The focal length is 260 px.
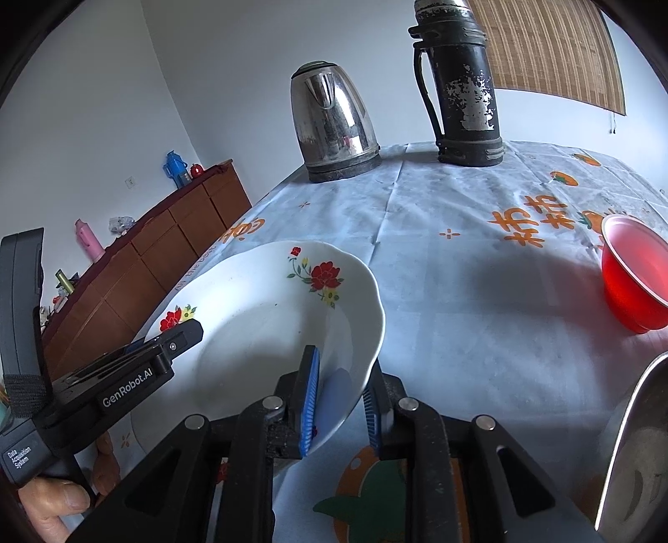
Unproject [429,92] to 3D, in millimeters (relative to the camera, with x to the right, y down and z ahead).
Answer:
(575, -1208, 1172)

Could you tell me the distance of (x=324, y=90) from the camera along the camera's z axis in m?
0.352

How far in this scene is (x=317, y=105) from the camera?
1.239ft

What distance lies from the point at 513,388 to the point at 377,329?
0.096m

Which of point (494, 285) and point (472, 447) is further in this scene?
point (494, 285)

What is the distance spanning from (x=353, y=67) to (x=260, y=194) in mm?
1436

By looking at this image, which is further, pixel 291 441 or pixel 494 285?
pixel 494 285

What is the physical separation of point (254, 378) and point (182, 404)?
0.059 meters

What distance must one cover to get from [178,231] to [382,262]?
1.931 metres

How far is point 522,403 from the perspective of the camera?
10.7 cm

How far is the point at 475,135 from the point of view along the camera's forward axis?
1.071 feet

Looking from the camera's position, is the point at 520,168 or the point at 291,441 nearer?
the point at 291,441

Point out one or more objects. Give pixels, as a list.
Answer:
- steel bowl (631, 451)
- red plastic bowl (635, 272)

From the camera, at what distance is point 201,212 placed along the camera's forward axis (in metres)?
1.828

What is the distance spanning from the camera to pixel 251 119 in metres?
1.689

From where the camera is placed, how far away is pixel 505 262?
0.619 ft

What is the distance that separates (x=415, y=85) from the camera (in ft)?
3.852

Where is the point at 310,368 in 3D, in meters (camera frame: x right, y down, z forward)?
(-0.010, 0.032, 0.098)
